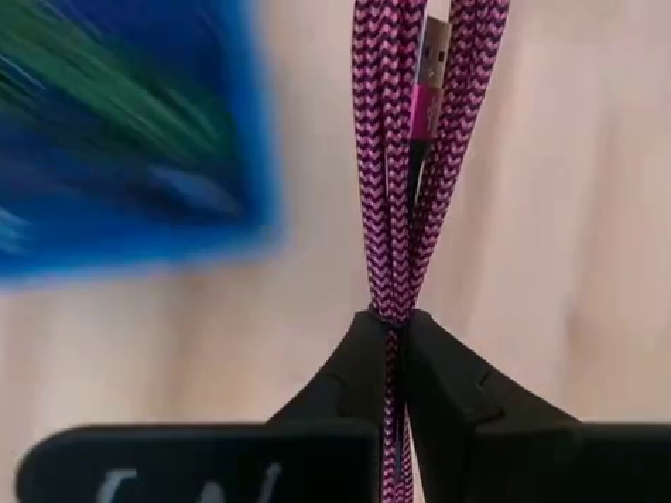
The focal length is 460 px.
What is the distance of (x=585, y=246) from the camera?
19.6 cm

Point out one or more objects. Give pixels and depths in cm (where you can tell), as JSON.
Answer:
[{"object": "USB plug", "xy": [432, 55], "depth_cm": 8.6}, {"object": "magenta braided USB cable", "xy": [396, 167]}]

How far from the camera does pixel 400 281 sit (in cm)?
9.2

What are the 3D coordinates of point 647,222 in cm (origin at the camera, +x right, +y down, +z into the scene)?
(13.7, -1.3, 19.4)

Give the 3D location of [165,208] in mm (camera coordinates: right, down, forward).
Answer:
(-63, -16, 174)

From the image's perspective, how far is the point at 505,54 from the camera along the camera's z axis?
193 mm

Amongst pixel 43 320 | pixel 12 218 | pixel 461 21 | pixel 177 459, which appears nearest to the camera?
pixel 177 459

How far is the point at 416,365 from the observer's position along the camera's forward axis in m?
0.09

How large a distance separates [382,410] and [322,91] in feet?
0.54

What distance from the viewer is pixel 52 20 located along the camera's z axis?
0.526ft

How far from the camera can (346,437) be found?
1.38 inches

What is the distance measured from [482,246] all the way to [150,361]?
15.7 cm

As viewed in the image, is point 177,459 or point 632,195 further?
point 632,195

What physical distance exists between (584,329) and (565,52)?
12.1 cm

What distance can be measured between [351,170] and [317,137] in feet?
0.07

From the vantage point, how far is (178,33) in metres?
0.17

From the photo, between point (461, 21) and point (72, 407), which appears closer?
point (461, 21)

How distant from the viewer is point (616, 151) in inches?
7.59
